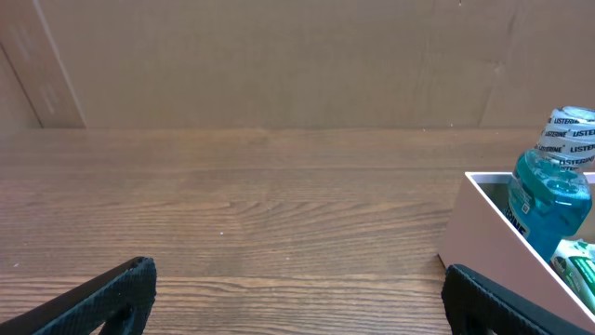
To reach the teal mouthwash bottle near (548, 207), the hand has to go right.
The range from the camera to the green packet near (573, 265) is 27.5 cm.
For the fingers to line up with the green packet near (573, 265), the hand should shift 25.4 cm right.
